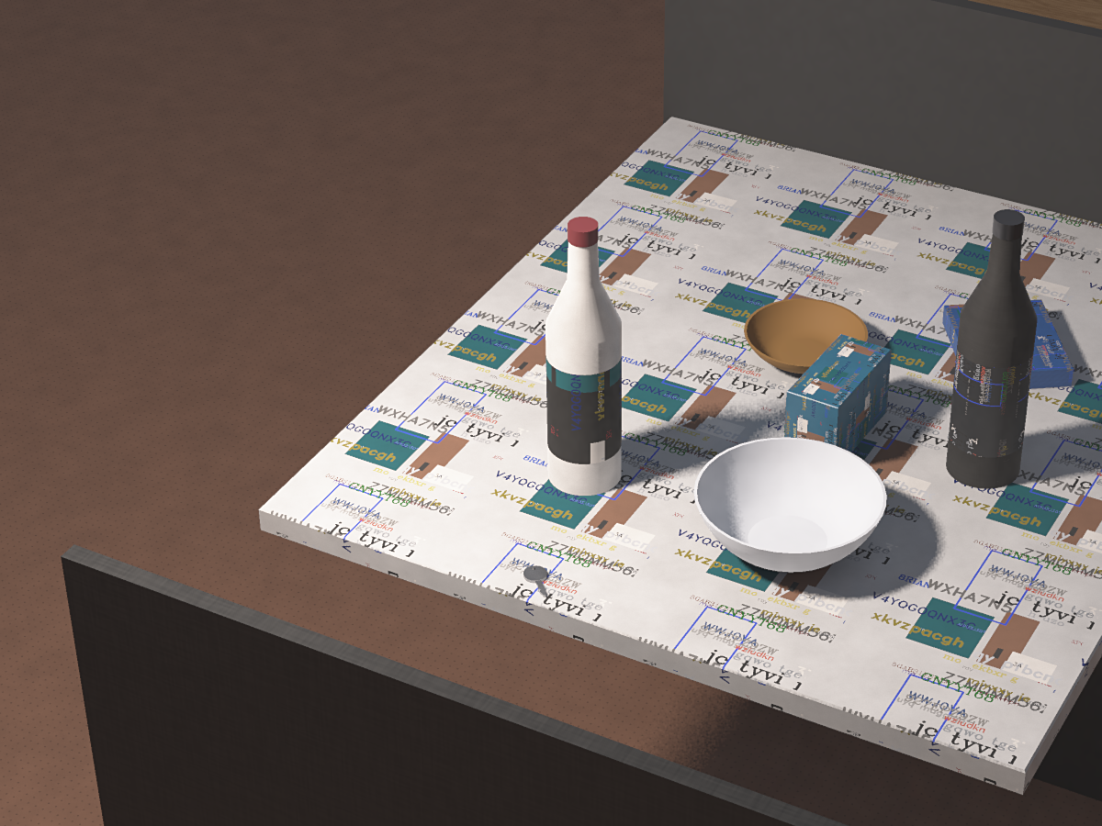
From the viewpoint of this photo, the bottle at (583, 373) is two hundred fifty-one centimetres away.
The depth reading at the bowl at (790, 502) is two hundred fifty-seven centimetres.
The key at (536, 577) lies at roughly two hundred forty-nine centimetres from the camera.
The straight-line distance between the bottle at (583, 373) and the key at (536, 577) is twenty-one centimetres.
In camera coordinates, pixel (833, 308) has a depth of two hundred eighty-three centimetres.
